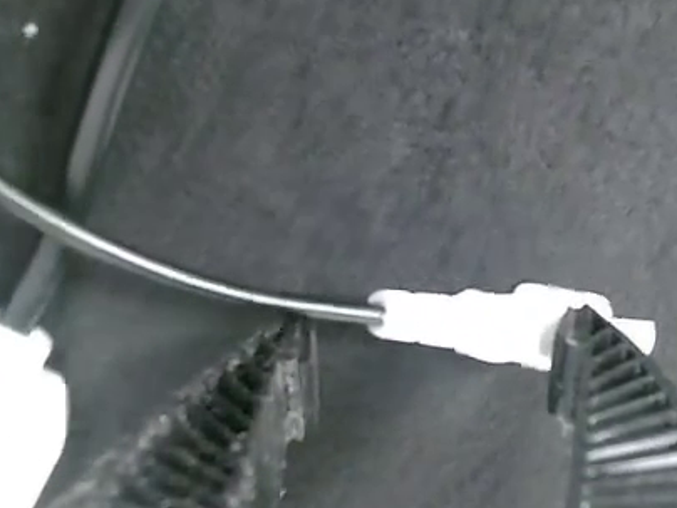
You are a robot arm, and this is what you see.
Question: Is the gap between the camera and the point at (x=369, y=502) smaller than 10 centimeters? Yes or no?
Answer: no

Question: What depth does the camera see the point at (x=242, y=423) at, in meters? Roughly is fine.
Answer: approx. 0.10 meters

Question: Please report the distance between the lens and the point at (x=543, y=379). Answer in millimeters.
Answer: approx. 150 millimeters

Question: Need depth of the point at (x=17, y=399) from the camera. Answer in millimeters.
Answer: approx. 114 millimeters

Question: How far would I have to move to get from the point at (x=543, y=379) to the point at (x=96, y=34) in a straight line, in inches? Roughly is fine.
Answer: approx. 4 inches

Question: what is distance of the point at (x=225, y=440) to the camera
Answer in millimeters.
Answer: approx. 100 millimeters

